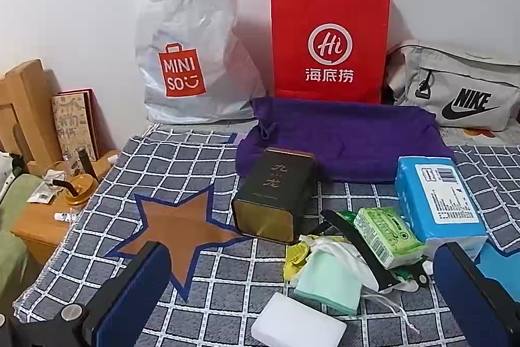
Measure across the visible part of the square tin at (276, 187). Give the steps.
True size ≈ 13.0 cm
Edges: (259, 238), (290, 150)
Apparent size = √((290 − 259)² + (238 − 150)²) = 93 px
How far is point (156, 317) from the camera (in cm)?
28.7
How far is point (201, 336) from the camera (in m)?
0.28
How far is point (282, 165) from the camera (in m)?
0.42
